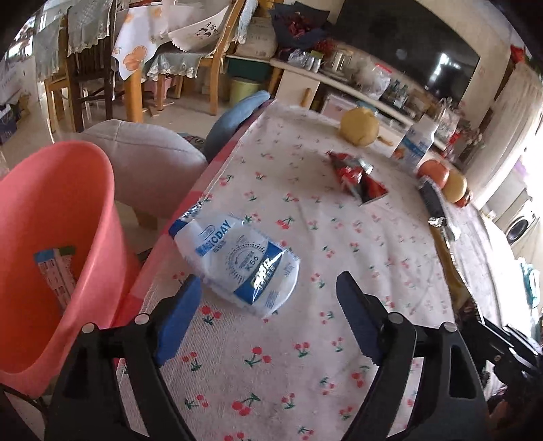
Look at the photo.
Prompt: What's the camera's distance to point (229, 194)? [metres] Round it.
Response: 0.20 m.

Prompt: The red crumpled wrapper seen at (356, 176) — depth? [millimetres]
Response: 220 mm.

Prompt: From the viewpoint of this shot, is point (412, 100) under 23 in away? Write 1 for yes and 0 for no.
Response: 0

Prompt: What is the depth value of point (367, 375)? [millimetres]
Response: 116 mm.

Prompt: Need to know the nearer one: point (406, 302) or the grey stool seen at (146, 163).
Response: Point (406, 302).

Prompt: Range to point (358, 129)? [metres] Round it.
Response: 0.34 m.

